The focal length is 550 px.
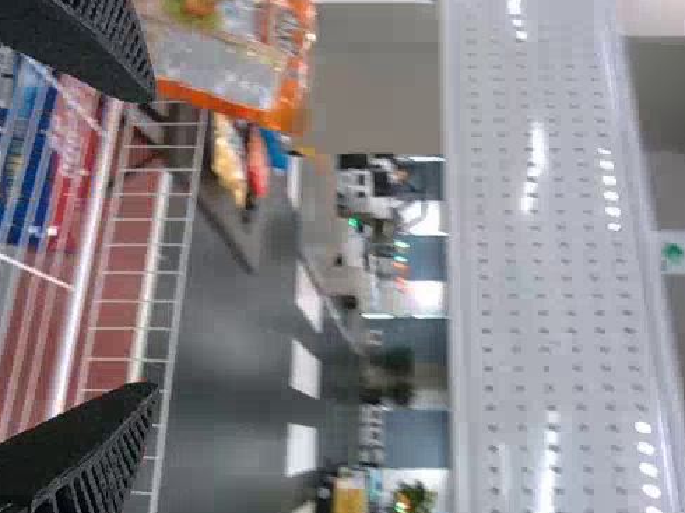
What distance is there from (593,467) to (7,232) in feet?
1.737

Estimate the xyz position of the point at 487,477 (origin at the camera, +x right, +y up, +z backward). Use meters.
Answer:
(0.115, -0.176, -0.435)

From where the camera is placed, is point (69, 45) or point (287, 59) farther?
point (287, 59)

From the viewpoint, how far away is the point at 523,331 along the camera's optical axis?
0.467 metres

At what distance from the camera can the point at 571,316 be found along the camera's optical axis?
18.34 inches

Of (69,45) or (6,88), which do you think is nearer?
(69,45)

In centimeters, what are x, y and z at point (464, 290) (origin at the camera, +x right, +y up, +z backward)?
(10.8, -3.0, -48.3)

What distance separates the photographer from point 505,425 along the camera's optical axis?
0.445m

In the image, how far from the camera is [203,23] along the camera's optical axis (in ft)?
1.716

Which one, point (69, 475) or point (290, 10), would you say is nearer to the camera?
point (69, 475)

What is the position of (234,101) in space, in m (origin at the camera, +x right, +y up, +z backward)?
(-0.105, 0.152, -0.538)

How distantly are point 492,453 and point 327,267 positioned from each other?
7.103 metres

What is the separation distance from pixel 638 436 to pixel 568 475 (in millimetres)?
66

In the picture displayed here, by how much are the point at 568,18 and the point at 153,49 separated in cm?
41.8

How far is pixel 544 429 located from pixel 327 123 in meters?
2.085

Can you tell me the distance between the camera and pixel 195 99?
21.16 inches

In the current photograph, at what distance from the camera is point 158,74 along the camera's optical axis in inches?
20.27

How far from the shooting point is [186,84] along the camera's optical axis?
52.4 centimetres

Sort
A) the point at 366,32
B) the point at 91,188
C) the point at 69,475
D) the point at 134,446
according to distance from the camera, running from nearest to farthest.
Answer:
the point at 69,475 < the point at 134,446 < the point at 91,188 < the point at 366,32

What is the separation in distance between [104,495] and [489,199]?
17.30 inches

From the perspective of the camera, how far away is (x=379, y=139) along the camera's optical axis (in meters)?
2.425

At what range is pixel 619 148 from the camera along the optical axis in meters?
0.509

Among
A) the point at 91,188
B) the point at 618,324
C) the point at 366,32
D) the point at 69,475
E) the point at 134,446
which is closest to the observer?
the point at 69,475
